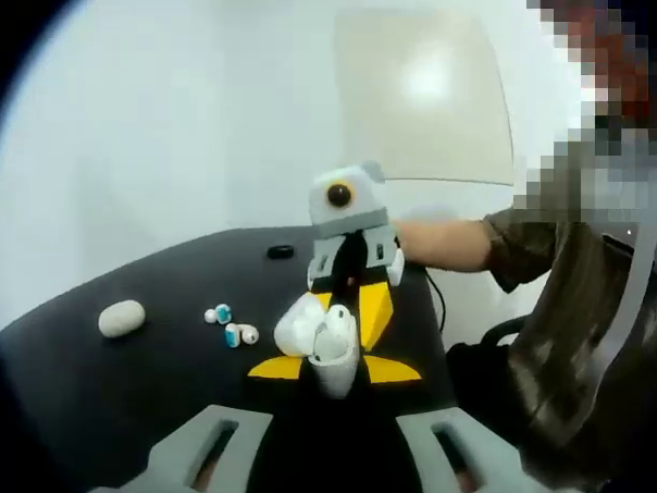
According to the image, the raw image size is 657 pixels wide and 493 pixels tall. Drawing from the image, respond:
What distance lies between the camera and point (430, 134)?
62.2 cm

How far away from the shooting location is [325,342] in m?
0.099

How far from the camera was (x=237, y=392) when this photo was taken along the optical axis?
11.5 cm

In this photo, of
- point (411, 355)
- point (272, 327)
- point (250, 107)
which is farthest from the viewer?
point (250, 107)

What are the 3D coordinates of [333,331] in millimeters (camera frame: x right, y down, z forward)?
(2, 40, 103)

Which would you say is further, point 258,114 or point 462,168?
point 258,114

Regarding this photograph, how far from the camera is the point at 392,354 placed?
0.147m

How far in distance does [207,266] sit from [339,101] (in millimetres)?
642

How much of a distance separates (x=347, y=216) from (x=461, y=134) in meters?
0.647

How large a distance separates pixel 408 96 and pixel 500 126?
0.340 metres

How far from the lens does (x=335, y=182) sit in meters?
0.210

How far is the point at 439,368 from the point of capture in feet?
0.416

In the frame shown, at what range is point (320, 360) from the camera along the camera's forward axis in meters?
0.095

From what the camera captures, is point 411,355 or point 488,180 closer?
point 411,355

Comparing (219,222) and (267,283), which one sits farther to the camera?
(219,222)

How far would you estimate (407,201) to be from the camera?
2.315 ft

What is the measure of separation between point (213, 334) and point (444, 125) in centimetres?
78.9

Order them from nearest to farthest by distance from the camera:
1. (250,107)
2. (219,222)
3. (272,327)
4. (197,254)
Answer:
(272,327) < (197,254) < (250,107) < (219,222)

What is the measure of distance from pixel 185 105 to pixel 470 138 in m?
0.980

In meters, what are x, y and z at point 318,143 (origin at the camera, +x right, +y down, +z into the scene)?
(-0.036, -0.348, 0.722)

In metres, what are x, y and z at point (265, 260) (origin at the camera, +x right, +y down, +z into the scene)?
(-0.111, 0.025, 0.400)

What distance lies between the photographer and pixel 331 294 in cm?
17.6

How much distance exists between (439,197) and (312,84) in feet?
1.919
